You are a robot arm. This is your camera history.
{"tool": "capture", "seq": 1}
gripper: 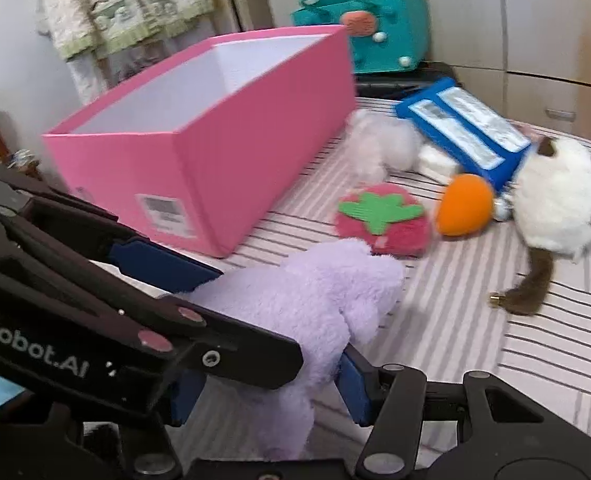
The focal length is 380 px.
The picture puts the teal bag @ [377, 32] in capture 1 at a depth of 84.0 cm.
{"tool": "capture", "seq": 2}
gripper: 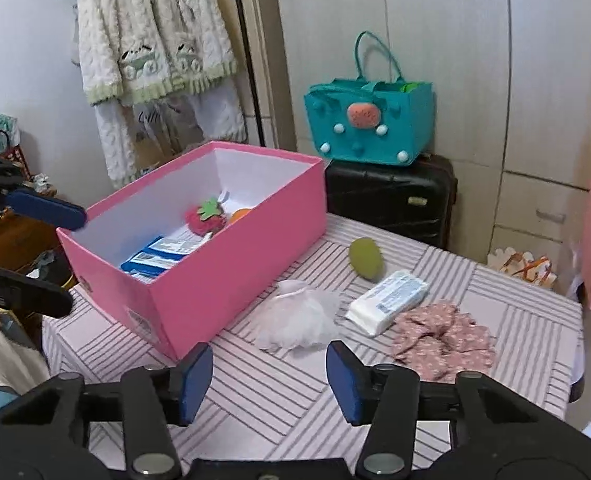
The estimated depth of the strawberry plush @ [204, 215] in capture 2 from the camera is 53.8 cm.
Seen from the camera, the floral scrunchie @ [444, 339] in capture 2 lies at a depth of 34.7 cm.
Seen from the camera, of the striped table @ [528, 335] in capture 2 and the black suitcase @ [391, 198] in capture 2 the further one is the black suitcase.
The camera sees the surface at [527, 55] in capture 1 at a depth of 85.2 cm.
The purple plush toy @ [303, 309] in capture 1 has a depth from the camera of 14.0 cm.
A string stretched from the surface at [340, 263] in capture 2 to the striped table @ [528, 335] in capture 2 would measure 24.4 cm.
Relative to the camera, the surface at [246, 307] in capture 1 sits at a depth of 14.3 cm.
